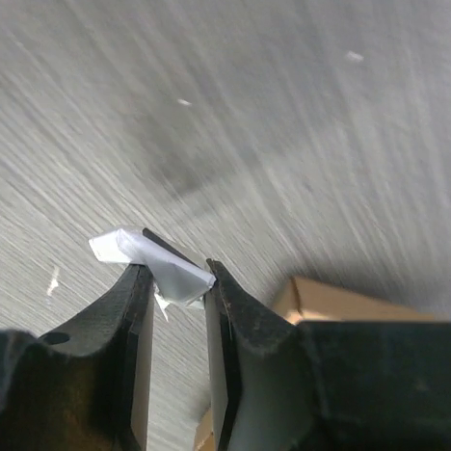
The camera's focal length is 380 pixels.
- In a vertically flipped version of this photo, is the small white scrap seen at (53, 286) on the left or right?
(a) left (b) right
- a
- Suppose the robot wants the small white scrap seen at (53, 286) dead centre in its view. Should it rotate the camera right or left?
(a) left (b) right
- a
